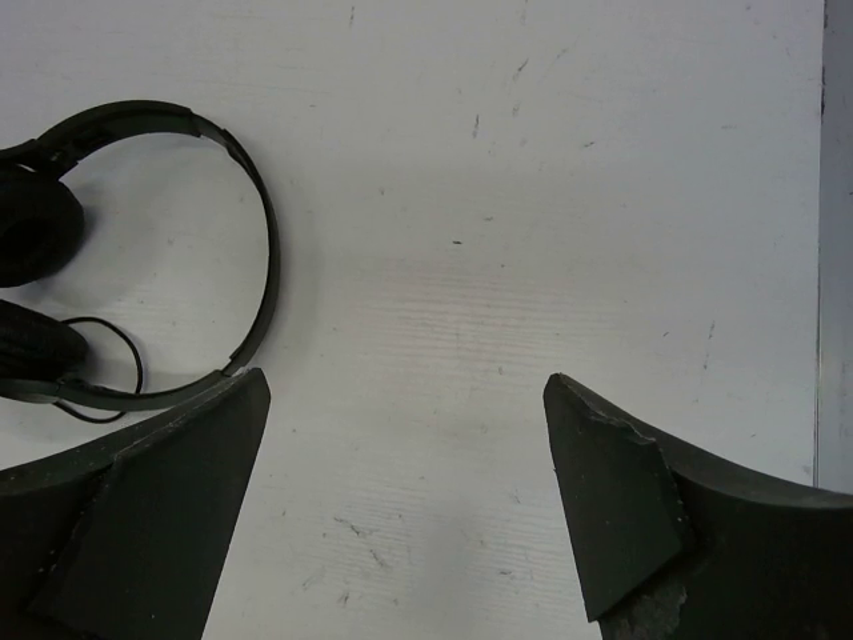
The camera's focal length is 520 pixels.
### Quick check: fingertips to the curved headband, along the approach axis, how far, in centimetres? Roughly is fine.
17 cm

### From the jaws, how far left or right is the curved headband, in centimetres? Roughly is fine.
Left 18 cm

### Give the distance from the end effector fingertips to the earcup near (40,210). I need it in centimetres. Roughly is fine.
25 cm

